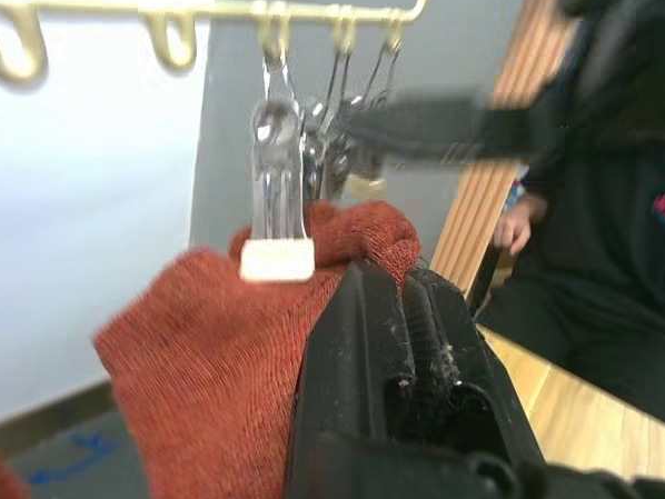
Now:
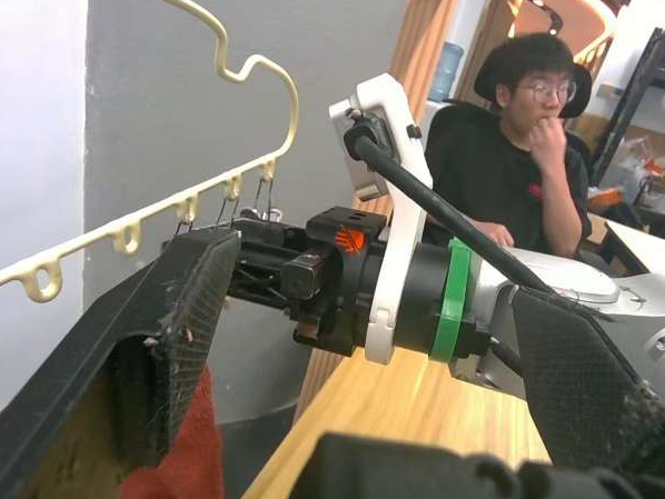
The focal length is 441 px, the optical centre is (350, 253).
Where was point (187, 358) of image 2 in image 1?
on the gripper
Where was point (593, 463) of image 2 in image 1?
on the gripper
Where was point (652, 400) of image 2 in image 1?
on the gripper
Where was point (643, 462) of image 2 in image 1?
on the gripper
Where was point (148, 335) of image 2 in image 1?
on the gripper
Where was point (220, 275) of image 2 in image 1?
on the gripper
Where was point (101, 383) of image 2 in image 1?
on the gripper
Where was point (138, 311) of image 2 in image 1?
on the gripper
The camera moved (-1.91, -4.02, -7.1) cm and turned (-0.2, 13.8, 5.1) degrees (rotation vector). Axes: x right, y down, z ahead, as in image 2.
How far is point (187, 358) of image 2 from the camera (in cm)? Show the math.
In image 1: it moves with the camera, so can't triangulate
Depth by eye: about 6.8 cm
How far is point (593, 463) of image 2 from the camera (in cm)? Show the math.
In image 1: it moves with the camera, so can't triangulate
Depth by eye: about 7.0 cm
